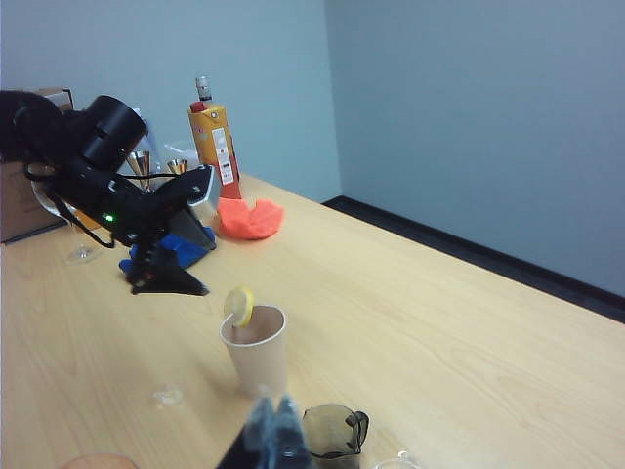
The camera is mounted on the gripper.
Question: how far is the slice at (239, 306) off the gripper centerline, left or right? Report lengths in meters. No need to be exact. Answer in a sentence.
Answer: Taken left-right from the claw, the slice at (239, 306) is located 0.09 m left.

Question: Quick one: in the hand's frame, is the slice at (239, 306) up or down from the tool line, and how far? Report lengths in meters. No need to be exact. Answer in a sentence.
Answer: The up/down offset of the slice at (239, 306) from the tool axis, in the tool frame, is 0.27 m down.

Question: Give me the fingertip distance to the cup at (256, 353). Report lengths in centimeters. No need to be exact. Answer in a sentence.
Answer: The separation between the fingertips and the cup at (256, 353) measures 40 cm.

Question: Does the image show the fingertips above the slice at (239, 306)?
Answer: No.

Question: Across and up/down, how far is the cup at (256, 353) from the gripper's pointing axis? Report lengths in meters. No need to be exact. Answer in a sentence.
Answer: Aligning the claw with the cup at (256, 353) in the gripper's own frame takes 0.06 m left and 0.28 m down.

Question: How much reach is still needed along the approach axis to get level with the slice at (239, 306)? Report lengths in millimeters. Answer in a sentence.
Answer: Only counting the approach direction, the slice at (239, 306) is forward of the fingertip plane by 342 mm.

